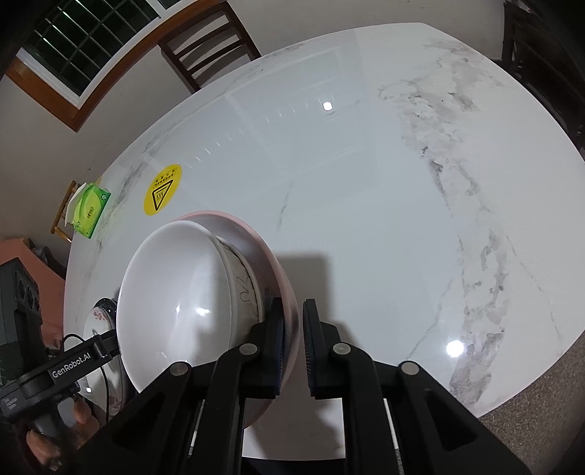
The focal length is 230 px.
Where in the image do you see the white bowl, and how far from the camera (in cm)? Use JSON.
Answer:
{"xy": [174, 307], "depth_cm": 15.5}

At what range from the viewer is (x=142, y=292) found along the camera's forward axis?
143 millimetres

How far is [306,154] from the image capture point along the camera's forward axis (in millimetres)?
235

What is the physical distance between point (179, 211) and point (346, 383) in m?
0.296

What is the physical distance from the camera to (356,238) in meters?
0.186

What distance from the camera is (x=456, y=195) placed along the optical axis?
0.534ft

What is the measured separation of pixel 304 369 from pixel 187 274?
4.71 inches

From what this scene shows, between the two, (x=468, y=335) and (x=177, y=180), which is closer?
(x=468, y=335)

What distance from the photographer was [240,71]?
0.398m

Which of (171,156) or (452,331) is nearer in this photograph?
(452,331)

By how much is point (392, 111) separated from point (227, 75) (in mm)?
423

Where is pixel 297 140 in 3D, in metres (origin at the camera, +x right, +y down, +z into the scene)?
(0.008, -0.128, 0.247)

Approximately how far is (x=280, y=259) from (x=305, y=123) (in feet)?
0.580

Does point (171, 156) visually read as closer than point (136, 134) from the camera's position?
Yes

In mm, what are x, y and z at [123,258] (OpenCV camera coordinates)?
(-294, 17, 312)

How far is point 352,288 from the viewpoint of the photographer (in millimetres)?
174

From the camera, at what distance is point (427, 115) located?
19.7 cm

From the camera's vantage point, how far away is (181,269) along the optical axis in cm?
15.2
